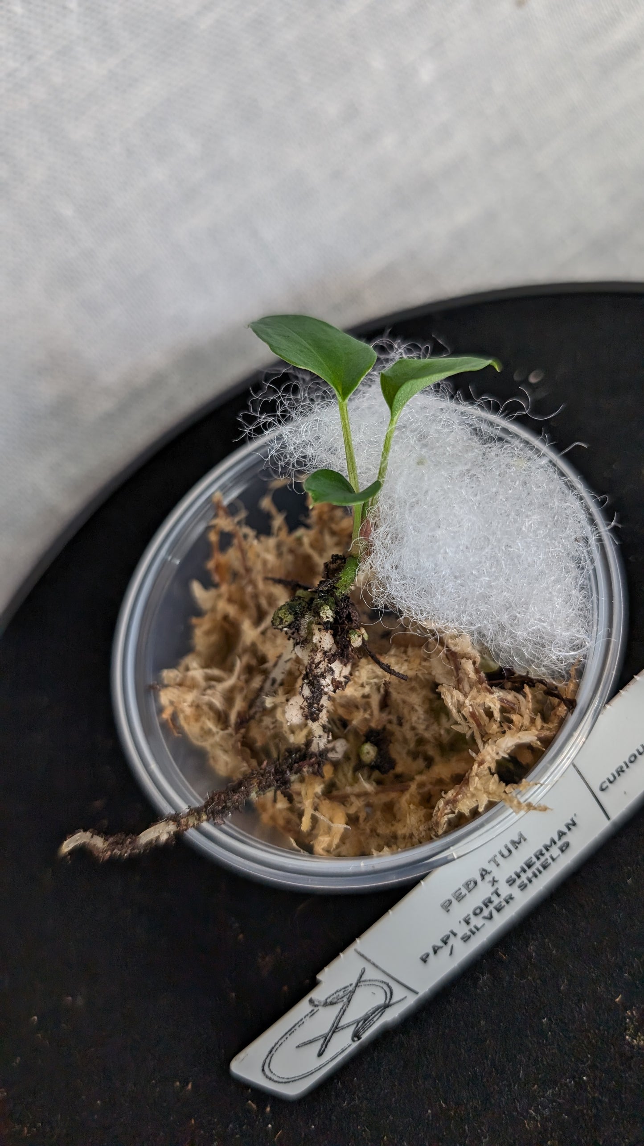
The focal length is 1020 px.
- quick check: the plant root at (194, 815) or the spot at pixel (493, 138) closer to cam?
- The plant root at (194, 815) is closest.
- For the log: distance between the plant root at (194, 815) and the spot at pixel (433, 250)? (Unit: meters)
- About 0.124 meters.
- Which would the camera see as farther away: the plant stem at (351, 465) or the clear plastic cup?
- The clear plastic cup is deeper.
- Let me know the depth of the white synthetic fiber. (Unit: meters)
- It's about 0.141 meters away.
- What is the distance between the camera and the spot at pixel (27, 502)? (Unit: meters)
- Close to 0.214 meters.
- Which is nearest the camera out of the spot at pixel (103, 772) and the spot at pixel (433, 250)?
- Closer: the spot at pixel (103, 772)
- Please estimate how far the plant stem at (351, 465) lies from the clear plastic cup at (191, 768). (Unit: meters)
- About 0.054 meters, straight-line.
